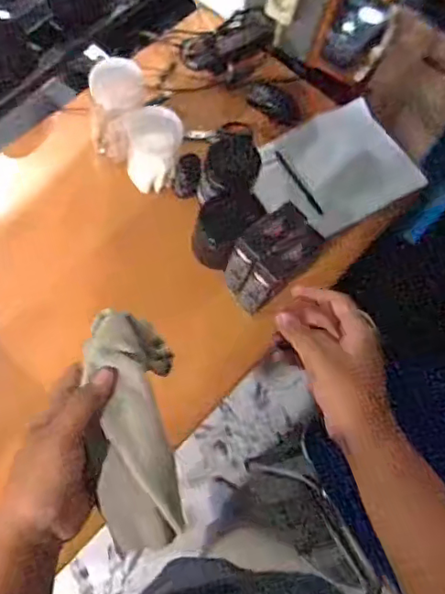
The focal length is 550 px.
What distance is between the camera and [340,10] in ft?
3.800

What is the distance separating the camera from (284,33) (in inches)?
47.48

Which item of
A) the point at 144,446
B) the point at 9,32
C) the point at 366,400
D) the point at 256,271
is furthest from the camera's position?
the point at 9,32

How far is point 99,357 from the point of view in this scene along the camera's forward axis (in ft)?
1.418

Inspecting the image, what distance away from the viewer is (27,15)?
3.303 ft

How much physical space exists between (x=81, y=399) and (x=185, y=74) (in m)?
0.892

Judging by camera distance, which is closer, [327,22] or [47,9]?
[47,9]

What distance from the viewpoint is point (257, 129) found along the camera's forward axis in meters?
1.189

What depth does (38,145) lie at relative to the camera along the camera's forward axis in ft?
3.503

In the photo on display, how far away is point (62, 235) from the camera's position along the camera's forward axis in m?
1.067

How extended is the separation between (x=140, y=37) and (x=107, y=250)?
48.3 cm

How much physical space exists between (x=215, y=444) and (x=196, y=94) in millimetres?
1042

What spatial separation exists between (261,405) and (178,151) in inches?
38.26

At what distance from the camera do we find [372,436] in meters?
0.505

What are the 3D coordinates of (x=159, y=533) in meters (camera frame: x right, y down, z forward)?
(-0.049, 0.181, 0.420)

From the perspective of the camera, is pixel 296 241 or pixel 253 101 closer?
pixel 296 241

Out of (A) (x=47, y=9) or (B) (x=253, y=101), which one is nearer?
(A) (x=47, y=9)

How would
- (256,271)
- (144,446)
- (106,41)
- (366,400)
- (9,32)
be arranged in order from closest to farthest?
(144,446) → (366,400) → (256,271) → (9,32) → (106,41)

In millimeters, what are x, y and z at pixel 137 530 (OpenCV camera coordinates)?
(-67, 181, 424)

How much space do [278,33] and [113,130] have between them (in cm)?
46.1

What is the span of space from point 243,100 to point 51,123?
0.409 m

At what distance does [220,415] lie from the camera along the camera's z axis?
1716 millimetres

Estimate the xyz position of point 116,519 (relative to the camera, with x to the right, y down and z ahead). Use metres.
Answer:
(-0.085, 0.176, 0.430)
